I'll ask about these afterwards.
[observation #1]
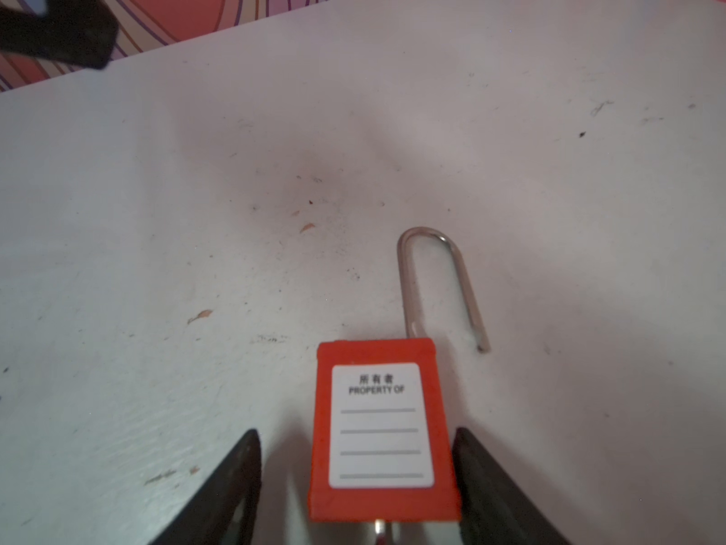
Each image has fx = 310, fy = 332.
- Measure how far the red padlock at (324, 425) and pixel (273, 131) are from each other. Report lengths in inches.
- 7.4 inches.
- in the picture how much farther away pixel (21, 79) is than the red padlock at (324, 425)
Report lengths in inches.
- 8.8 inches.
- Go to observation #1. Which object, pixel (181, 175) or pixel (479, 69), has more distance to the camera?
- Pixel (479, 69).
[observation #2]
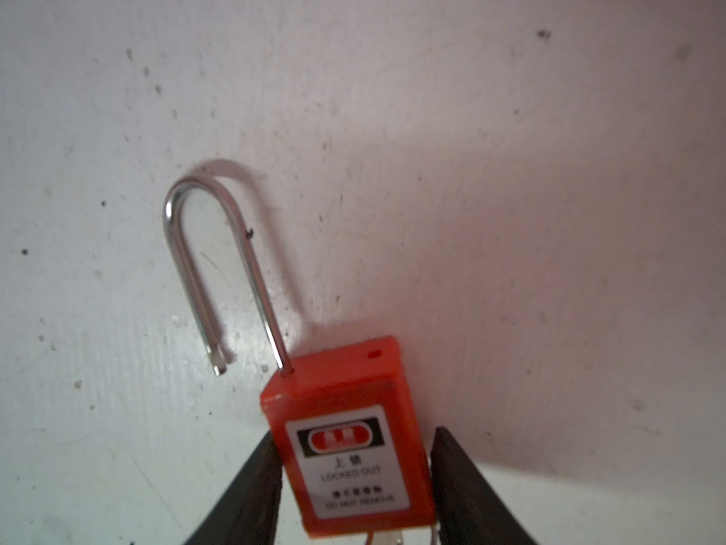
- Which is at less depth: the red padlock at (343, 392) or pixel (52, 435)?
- The red padlock at (343, 392).
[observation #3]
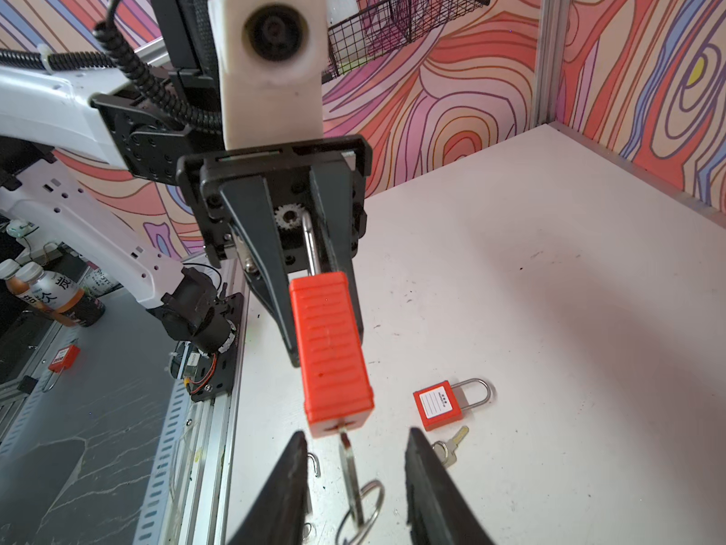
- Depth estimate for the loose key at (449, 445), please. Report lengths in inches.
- 13.5 inches.
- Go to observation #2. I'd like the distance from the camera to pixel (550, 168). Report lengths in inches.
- 3.1 inches.
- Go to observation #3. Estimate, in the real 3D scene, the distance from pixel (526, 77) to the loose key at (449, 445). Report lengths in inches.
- 28.1 inches.
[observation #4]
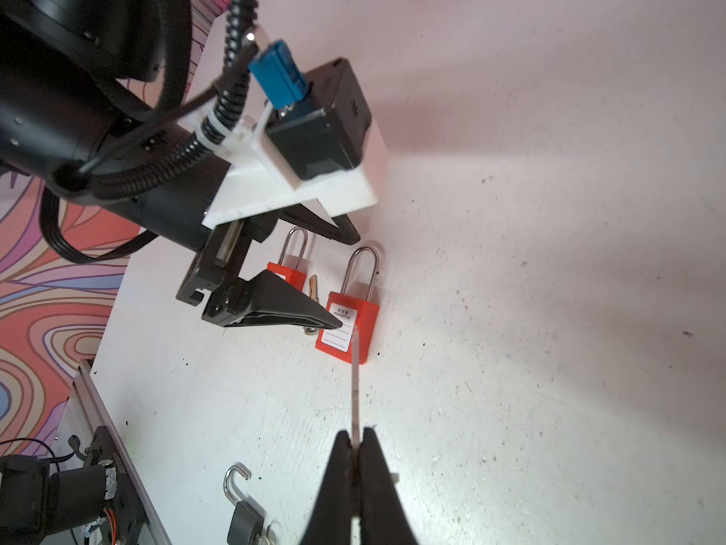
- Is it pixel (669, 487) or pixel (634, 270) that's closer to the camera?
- Pixel (669, 487).
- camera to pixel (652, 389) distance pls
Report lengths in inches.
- 6.0 inches.
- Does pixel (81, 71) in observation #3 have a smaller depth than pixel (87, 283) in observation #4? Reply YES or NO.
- YES.
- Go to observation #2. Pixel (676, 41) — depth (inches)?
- 2.8 inches.
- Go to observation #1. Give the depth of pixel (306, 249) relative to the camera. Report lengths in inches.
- 5.9 inches.
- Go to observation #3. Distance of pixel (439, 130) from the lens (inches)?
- 28.0 inches.
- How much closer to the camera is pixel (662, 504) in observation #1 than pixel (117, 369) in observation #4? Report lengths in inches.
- 15.9 inches.
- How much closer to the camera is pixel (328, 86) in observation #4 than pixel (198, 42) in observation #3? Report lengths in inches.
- 3.0 inches.
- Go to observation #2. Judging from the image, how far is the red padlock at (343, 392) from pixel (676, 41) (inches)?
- 4.3 inches.
